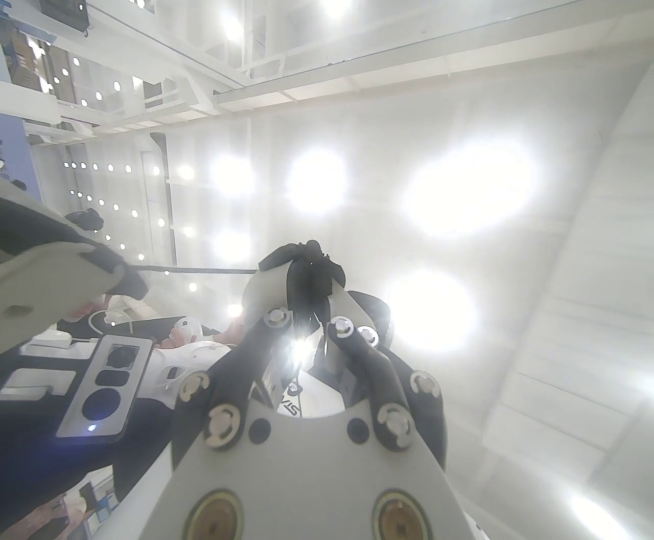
(1) what depth is the spot at pixel x=534, y=112 at
(in feet) Format: JSON
Solution: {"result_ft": 14.0}
(2) What's the depth to the spot at pixel x=530, y=143? (in feet) Format: JSON
Solution: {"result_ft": 14.3}
(3) So how far away from us is the spot at pixel x=335, y=82 in this picture? (in feet) Format: JSON
Solution: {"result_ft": 18.5}
(4) From the camera's viewpoint, is the spot at pixel x=99, y=423 closer in than the spot at pixel x=511, y=134? Format: JSON
Solution: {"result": true}
(5) does the camera sit more than 8 feet from the spot at pixel x=532, y=367
Format: JSON
Solution: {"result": true}
(6) Range to the spot at pixel x=532, y=169? (in feet) Format: JSON
Solution: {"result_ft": 14.4}
